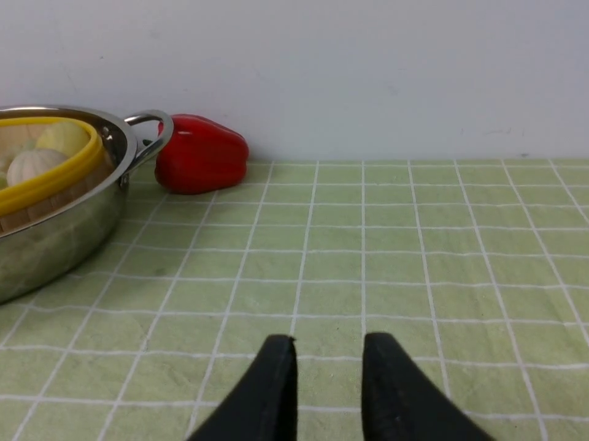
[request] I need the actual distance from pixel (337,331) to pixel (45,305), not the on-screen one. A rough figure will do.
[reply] Just about 0.21 m.
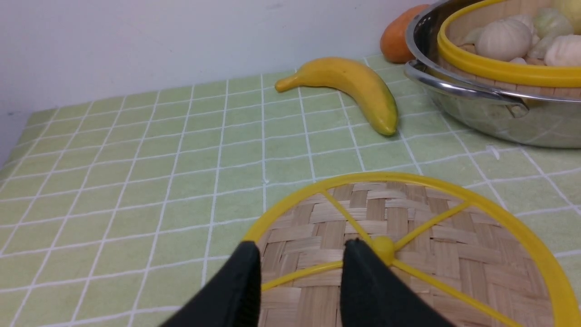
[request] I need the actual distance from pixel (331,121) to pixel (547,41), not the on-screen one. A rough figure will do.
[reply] Just about 0.21 m.
